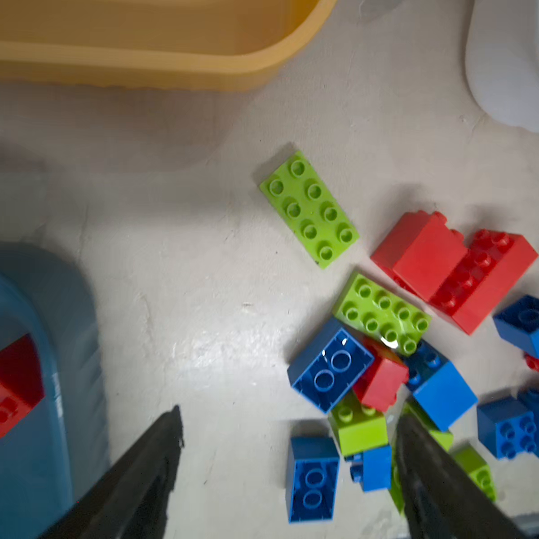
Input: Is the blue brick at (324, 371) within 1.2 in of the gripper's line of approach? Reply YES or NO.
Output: NO
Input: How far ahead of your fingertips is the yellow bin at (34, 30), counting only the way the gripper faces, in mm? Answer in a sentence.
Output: To be level with the yellow bin at (34, 30), the gripper must still advance 127 mm.
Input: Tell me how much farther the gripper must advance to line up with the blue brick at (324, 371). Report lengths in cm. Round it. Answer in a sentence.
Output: Along where the gripper points, the separation between its tips and the blue brick at (324, 371) is 8 cm.
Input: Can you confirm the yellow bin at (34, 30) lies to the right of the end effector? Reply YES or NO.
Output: NO
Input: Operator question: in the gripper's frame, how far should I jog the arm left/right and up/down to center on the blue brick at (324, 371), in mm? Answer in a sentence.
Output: The in-plane displacement from the gripper axis to the blue brick at (324, 371) amounts to 21 mm right and 59 mm down.
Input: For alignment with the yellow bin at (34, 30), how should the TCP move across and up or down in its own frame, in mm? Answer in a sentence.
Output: Aligning the claw with the yellow bin at (34, 30) in the gripper frame takes 134 mm left and 118 mm up.
